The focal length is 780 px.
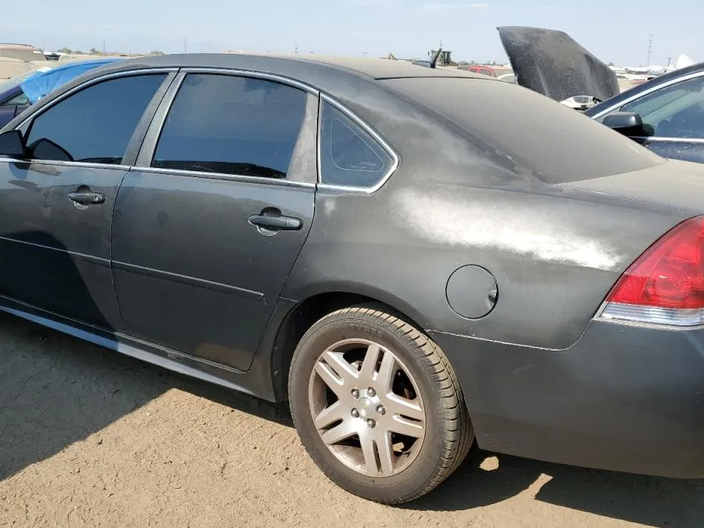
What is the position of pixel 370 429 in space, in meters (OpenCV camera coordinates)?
(0.07, 0.60, 2.80)

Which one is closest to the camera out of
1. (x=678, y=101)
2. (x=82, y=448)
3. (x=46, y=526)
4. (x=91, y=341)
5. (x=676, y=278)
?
(x=676, y=278)

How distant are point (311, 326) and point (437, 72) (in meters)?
1.35

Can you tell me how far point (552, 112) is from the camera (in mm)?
3376

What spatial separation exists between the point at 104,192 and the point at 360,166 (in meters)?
1.33

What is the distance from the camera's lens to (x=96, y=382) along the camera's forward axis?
3.85 meters

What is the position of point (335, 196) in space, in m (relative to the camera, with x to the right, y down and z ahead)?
(-0.06, -0.25, 2.83)

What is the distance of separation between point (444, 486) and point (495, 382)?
722 mm

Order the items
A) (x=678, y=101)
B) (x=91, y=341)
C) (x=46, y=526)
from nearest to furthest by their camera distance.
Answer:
(x=46, y=526)
(x=91, y=341)
(x=678, y=101)

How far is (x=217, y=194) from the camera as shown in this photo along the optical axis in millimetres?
3127

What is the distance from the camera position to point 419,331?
263cm

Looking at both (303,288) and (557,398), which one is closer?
(557,398)

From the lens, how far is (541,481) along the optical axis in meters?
3.06

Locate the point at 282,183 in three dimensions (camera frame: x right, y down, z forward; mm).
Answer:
(-265, -309, 2987)

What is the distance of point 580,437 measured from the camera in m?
2.41

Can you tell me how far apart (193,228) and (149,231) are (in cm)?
27

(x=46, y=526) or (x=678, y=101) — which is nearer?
(x=46, y=526)

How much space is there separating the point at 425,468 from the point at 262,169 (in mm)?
1307

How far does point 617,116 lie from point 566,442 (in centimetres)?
268

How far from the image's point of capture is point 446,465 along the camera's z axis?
2640 mm

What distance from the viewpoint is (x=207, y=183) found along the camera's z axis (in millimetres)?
3182

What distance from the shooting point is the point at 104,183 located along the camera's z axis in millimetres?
3534

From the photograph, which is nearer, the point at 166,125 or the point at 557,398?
the point at 557,398
